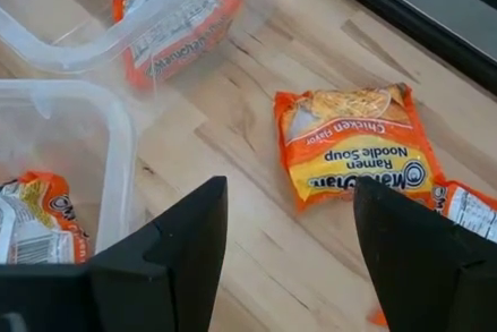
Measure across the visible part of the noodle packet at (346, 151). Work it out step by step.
Physical size ~ 12.6 cm
Endpoints: (281, 156), (428, 145)
Size in the image = sqrt((428 - 281)**2 + (156 - 145)**2) = 147 px
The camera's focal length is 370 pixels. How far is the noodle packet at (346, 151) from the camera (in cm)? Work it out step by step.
Distance = focal length * physical size / size in the image = 370 * 12.6 / 147 = 31.7 cm
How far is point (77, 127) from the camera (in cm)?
20.4
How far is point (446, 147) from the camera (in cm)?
35.0
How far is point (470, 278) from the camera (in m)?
0.057
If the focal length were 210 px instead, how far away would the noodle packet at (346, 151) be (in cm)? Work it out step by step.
Distance = focal length * physical size / size in the image = 210 * 12.6 / 147 = 18.0 cm
